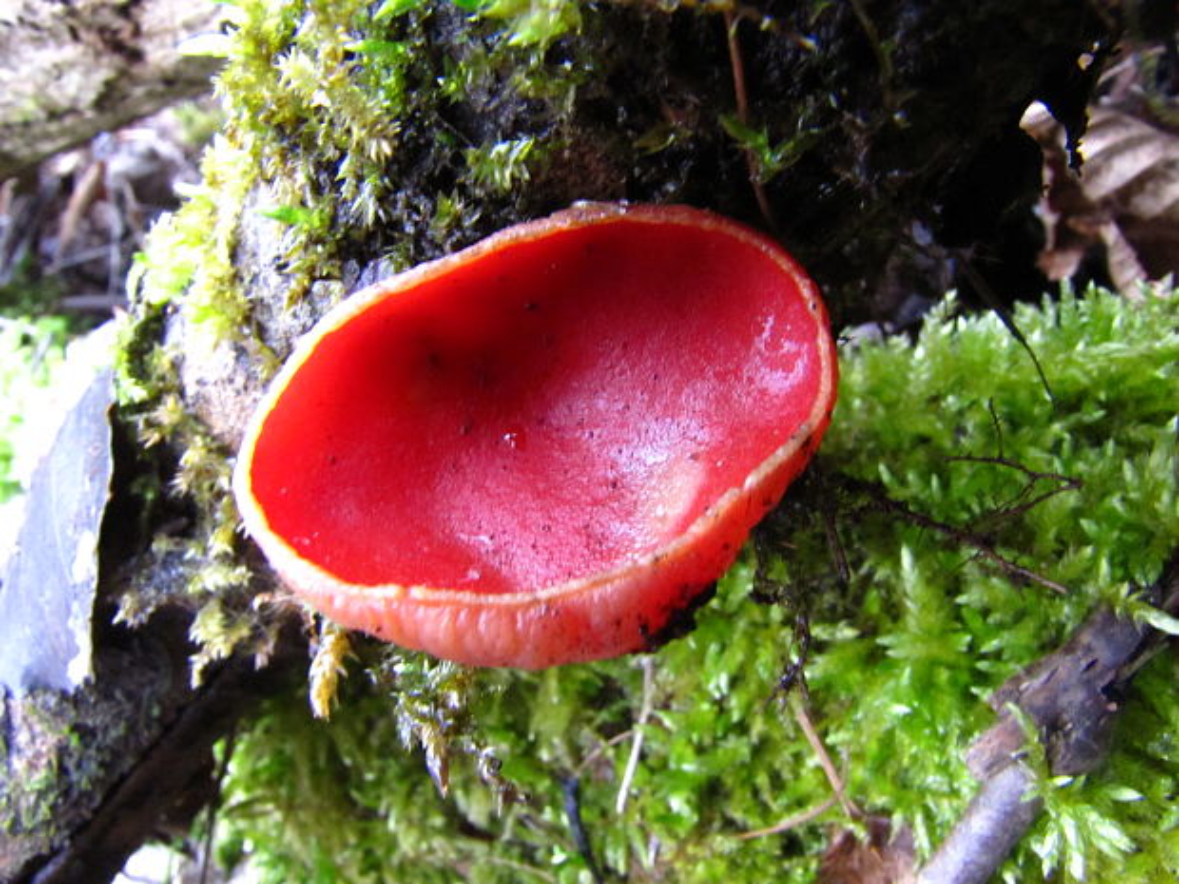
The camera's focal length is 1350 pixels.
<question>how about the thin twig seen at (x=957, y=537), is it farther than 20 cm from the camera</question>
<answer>No.</answer>
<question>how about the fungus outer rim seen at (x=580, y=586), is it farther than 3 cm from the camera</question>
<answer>Yes.</answer>
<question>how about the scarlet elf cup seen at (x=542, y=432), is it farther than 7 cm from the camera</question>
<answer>Yes.</answer>
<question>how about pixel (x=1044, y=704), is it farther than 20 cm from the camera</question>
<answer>No.</answer>
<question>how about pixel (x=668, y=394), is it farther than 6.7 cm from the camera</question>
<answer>Yes.</answer>
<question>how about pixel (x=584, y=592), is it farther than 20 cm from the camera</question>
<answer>No.</answer>
